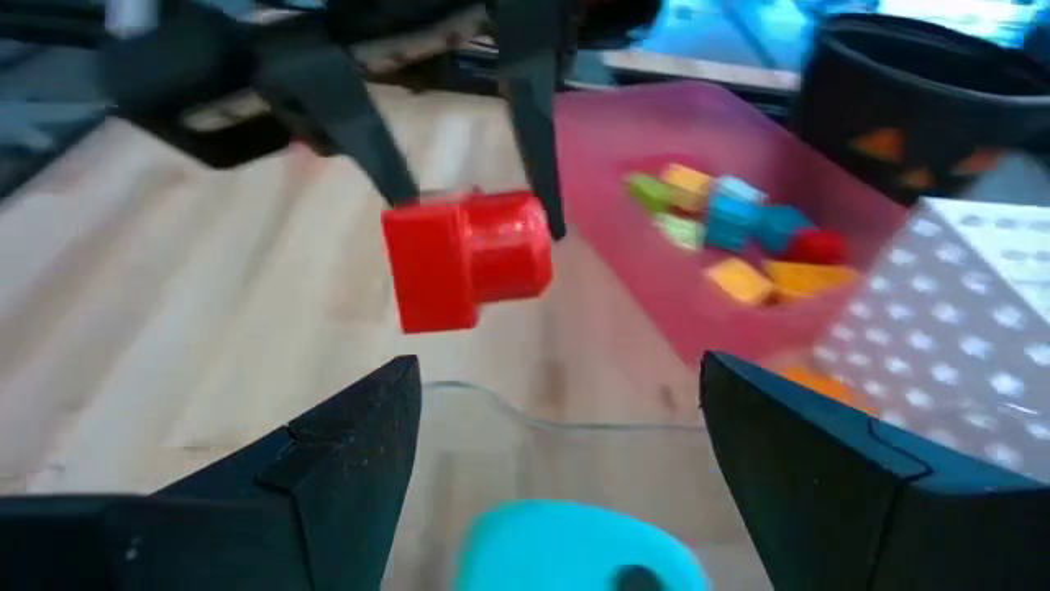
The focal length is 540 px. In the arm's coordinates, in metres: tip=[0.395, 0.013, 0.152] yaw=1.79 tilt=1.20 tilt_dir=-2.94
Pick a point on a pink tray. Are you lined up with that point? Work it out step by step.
Pink tray: pixel (635, 128)
Spot straight below the gripper: (541, 550)
Offset right in the image ≈ 0.096 m
Offset up in the image ≈ 0.389 m
Image right, in the arm's axes = (cos(yaw), sin(yaw)) = (cos(1.79), sin(1.79)) = (-0.217, 0.976)
Image up, in the arm's axes = (-sin(yaw), cos(yaw)) = (-0.976, -0.217)
Move = offset right · image right + offset up · image up = 0.096 · (-0.217, 0.976) + 0.389 · (-0.976, -0.217) = (-0.400, 0.009) m
New position = tip + move = (0.395, 0.013) + (-0.400, 0.009) = (-0.005, 0.022) m
Length of the move = √((-0.400)² + 0.009²) = 0.400 m
Lined up (within 0.02 m)? 0.400 ≥ 0.02, so no
